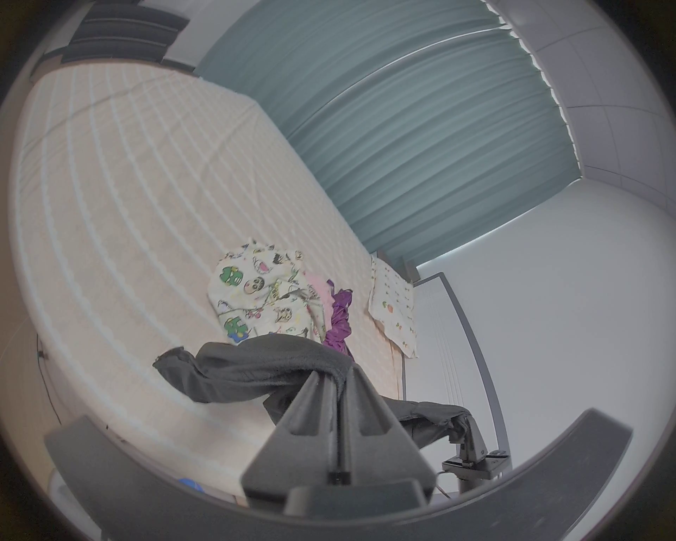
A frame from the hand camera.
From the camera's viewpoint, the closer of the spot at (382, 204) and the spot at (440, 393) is the spot at (440, 393).
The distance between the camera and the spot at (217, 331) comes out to 0.31 m.
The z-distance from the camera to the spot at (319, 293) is 0.57 m.
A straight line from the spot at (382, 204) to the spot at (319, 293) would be 1.27 m long.
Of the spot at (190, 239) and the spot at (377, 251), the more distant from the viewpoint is the spot at (377, 251).
